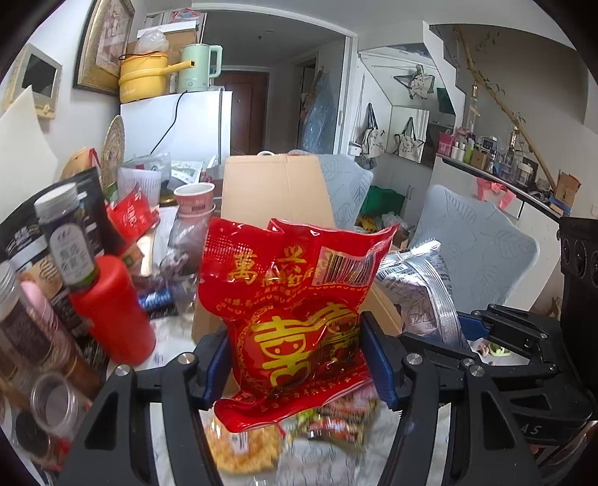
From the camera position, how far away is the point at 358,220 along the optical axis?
232.8 centimetres

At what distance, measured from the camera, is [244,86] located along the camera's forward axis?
2.915 metres

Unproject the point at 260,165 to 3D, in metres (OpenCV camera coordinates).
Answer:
(-0.085, -0.202, 0.495)

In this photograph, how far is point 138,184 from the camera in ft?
1.418

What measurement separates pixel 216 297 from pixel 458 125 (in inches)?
84.70

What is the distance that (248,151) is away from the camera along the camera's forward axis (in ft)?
11.626

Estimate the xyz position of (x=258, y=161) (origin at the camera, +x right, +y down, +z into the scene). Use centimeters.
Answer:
(-9.2, -21.3, 50.0)

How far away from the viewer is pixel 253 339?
0.266ft

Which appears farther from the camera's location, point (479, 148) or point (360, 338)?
point (479, 148)

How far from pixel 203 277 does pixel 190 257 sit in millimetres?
341

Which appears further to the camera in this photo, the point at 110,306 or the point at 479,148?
the point at 479,148

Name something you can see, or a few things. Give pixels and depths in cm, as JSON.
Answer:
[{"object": "red canister", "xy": [112, 310], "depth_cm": 20.9}]

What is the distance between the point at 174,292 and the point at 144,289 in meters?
0.071

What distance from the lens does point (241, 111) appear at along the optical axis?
3144 millimetres

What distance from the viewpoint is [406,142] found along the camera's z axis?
207.3 centimetres

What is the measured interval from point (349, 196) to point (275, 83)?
131.71 inches

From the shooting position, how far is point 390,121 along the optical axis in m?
1.923

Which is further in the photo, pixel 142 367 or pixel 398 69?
pixel 398 69
